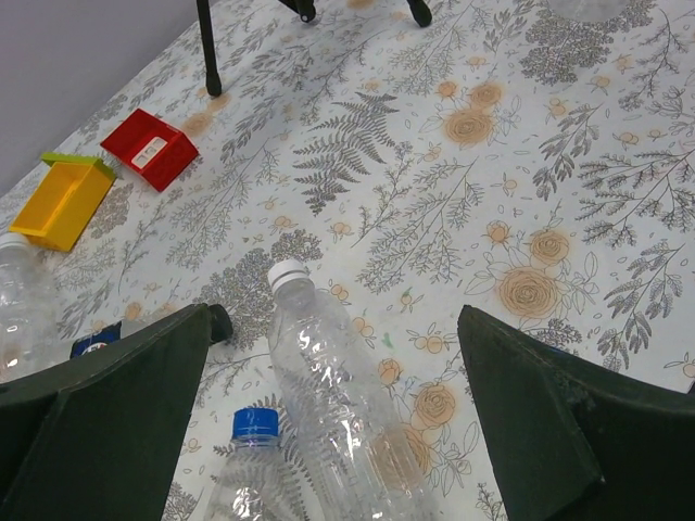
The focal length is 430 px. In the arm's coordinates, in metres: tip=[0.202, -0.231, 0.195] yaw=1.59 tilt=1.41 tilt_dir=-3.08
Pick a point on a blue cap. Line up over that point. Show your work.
Blue cap: pixel (254, 420)
Spot straight below the gripper: (400, 413)
Gap right in the image ≈ -0.090 m
Gap up in the image ≈ -0.008 m
Image right, in the arm's axes = (cos(yaw), sin(yaw)) = (cos(1.59), sin(1.59)) = (-0.019, 1.000)
Image up, in the arm's axes = (-sin(yaw), cos(yaw)) = (-1.000, -0.019)
Move = gap right × image right + gap up × image up = -0.090 × (-0.019, 1.000) + (-0.008) × (-1.000, -0.019) = (0.010, -0.090) m
Target = tip + move = (0.202, -0.231) + (0.010, -0.090) = (0.212, -0.321) m
Distance to move = √(0.010² + (-0.090)²) = 0.091 m
Lined up to begin with (within 0.02 m)? 0.091 ≥ 0.02, so no
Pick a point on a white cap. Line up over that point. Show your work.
White cap: pixel (288, 270)
Spot straight below the gripper: (400, 413)
Gap right in the image ≈ -0.071 m
Gap up in the image ≈ 0.097 m
Image right, in the arm's axes = (cos(yaw), sin(yaw)) = (cos(1.59), sin(1.59)) = (-0.019, 1.000)
Image up, in the arm's axes = (-sin(yaw), cos(yaw)) = (-1.000, -0.019)
Move = gap right × image right + gap up × image up = -0.071 × (-0.019, 1.000) + 0.097 × (-1.000, -0.019) = (-0.096, -0.073) m
Target = tip + move = (0.202, -0.231) + (-0.096, -0.073) = (0.106, -0.304) m
Distance to move = √((-0.096)² + (-0.073)²) = 0.121 m
Lined up to begin with (within 0.02 m)? 0.121 ≥ 0.02, so no
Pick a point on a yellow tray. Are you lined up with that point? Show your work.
Yellow tray: pixel (80, 187)
Spot straight below the gripper: (400, 413)
Gap right in the image ≈ -0.329 m
Gap up in the image ≈ 0.246 m
Image right, in the arm's axes = (cos(yaw), sin(yaw)) = (cos(1.59), sin(1.59)) = (-0.019, 1.000)
Image up, in the arm's axes = (-sin(yaw), cos(yaw)) = (-1.000, -0.019)
Move = gap right × image right + gap up × image up = -0.329 × (-0.019, 1.000) + 0.246 × (-1.000, -0.019) = (-0.240, -0.334) m
Target = tip + move = (0.202, -0.231) + (-0.240, -0.334) = (-0.038, -0.565) m
Distance to move = √((-0.240)² + (-0.334)²) = 0.411 m
Lined up (within 0.02 m)? 0.411 ≥ 0.02, so no
